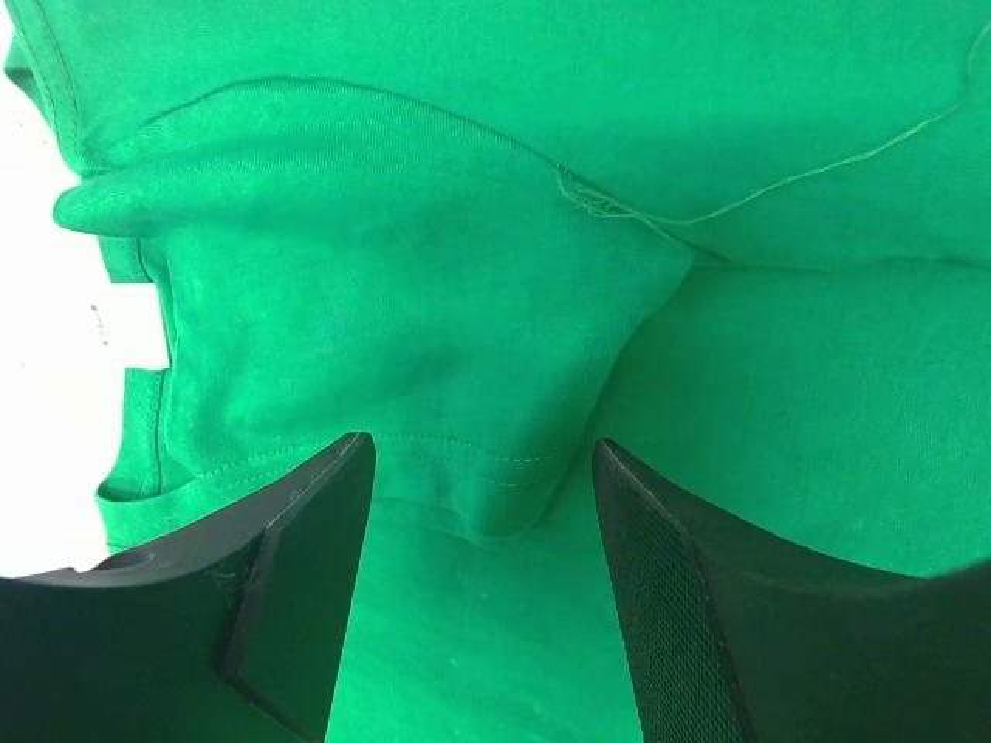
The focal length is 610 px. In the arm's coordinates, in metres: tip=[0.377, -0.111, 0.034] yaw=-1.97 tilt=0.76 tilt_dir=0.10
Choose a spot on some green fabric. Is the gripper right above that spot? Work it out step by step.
Green fabric: pixel (338, 181)
Going straight down, the gripper lands at: (497, 436)
Offset right in the picture ≈ -0.045 m
Offset up in the picture ≈ 0.066 m
Picture right, in the arm's axes = (cos(yaw), sin(yaw)) = (cos(-1.97), sin(-1.97)) = (-0.389, -0.921)
Picture up, in the arm's axes = (-sin(yaw), cos(yaw)) = (0.921, -0.389)
Move = offset right × picture right + offset up × picture up = -0.045 × (-0.389, -0.921) + 0.066 × (0.921, -0.389) = (0.078, 0.016) m
Target = tip + move = (0.377, -0.111) + (0.078, 0.016) = (0.455, -0.095) m
Distance to move = √(0.078² + 0.016²) = 0.080 m
Lined up (within 0.02 m)? 0.080 ≥ 0.02, so no
